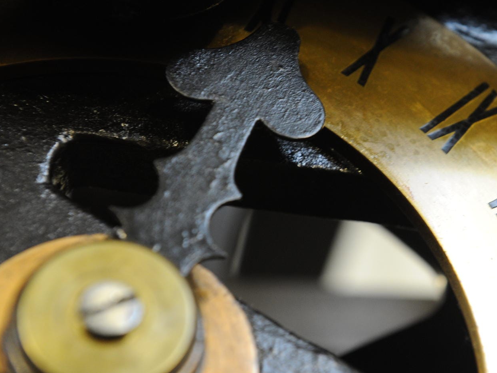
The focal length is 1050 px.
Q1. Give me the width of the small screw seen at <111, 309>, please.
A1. 1.1cm

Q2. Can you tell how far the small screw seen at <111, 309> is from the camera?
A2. 18.9cm

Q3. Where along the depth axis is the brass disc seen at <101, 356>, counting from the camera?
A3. 18.7cm

